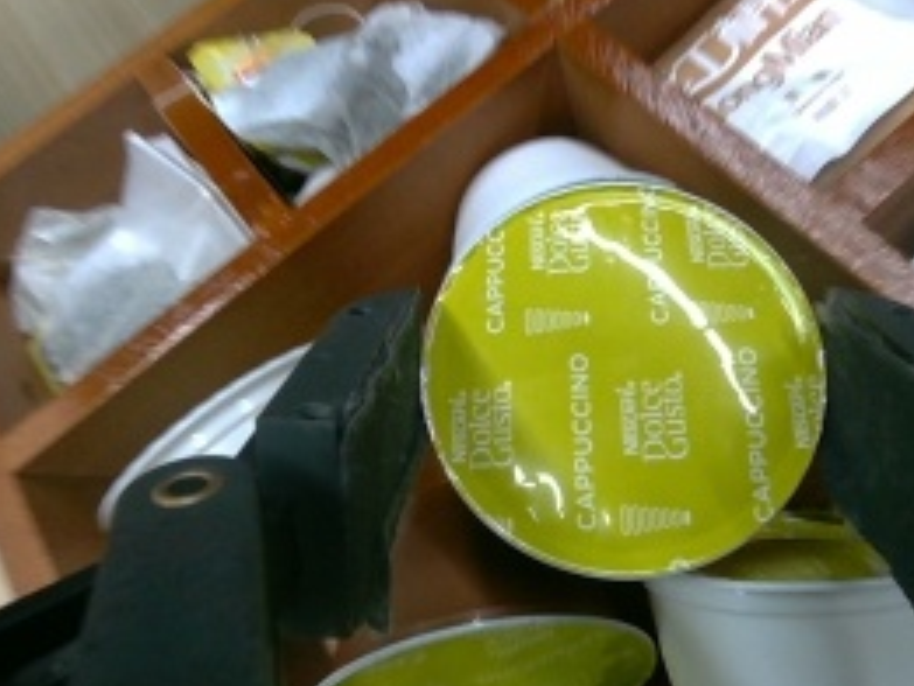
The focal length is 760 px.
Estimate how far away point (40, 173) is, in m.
0.158
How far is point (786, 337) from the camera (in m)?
0.086
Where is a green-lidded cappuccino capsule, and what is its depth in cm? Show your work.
Position in the image: (621, 376)
Opposite edges: (439, 295), (807, 465)
Span in pixels = sqrt((807 - 439)**2 + (465 - 295)**2) = 405 px
Actual span ~ 4.7 cm
Distance = focal length * actual span / span in pixels = 760 * 4.7 / 405 = 8.8 cm
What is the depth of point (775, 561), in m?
0.088
